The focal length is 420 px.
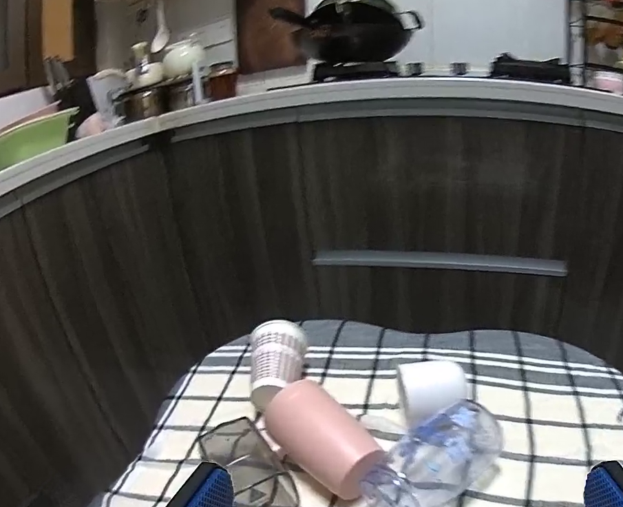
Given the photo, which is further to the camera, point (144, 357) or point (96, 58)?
point (96, 58)

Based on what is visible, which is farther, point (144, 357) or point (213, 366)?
point (144, 357)

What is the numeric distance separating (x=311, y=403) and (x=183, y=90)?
1.353 metres

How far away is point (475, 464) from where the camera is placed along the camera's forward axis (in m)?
0.295

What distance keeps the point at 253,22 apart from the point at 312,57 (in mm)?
478

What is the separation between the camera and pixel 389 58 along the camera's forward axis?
1.073 m

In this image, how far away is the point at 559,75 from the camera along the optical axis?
0.849 m

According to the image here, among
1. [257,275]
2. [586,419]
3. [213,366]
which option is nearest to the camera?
[586,419]

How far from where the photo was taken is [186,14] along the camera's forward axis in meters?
1.430

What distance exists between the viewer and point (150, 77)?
1.428m

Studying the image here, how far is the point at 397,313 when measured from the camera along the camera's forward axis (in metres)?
1.022

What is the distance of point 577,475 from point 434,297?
68.2 cm

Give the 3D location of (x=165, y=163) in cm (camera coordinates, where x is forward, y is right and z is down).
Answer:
(107.2, -39.2, -24.9)

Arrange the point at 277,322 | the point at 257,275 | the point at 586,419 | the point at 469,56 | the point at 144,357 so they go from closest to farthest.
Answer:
the point at 586,419
the point at 277,322
the point at 144,357
the point at 257,275
the point at 469,56

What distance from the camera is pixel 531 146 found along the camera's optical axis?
0.768 m

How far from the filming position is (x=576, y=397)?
1.293 feet

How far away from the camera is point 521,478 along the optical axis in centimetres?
31.5

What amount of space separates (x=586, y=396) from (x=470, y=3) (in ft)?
4.208

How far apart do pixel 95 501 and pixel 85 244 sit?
601mm

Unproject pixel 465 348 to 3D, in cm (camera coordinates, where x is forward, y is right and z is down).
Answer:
(51.6, 19.9, 12.2)

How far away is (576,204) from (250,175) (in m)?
0.740

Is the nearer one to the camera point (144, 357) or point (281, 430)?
point (281, 430)

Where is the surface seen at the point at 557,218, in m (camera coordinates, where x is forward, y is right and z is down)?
(0.803, 0.516, -0.097)
